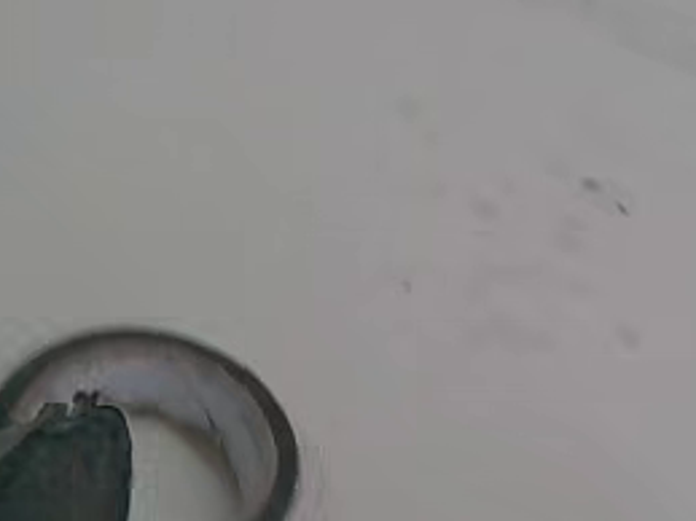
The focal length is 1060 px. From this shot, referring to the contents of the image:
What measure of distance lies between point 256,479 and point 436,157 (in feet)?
0.388

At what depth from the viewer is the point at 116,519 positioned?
0.098 m

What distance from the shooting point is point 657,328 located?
0.239 m

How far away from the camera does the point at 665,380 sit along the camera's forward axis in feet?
0.740

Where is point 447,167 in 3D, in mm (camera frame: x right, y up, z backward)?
(24, 23, -263)

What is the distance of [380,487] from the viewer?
180 millimetres

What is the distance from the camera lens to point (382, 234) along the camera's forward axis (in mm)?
237

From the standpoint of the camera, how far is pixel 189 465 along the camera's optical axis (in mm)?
172

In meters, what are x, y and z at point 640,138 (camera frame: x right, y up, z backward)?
(0.083, 0.035, -0.301)

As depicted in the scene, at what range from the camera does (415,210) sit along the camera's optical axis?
0.809 ft

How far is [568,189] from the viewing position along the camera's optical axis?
271mm

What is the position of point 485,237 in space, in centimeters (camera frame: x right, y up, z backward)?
(3.2, 0.5, -24.7)

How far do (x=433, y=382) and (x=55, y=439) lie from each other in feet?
0.421

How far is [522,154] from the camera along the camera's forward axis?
0.906 feet
